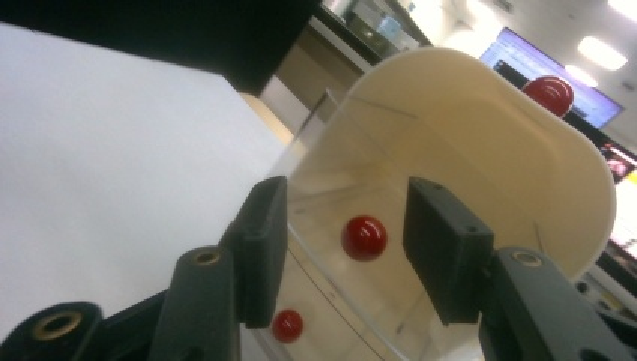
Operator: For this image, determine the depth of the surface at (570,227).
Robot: 0.143 m
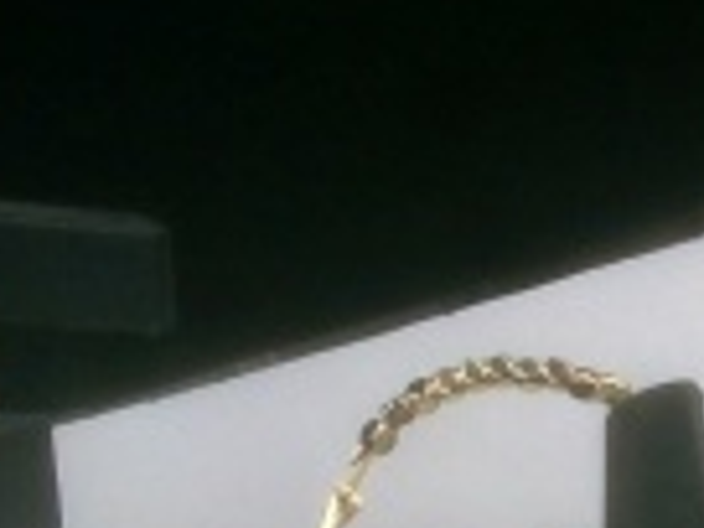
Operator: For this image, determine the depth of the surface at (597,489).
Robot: 0.379 m
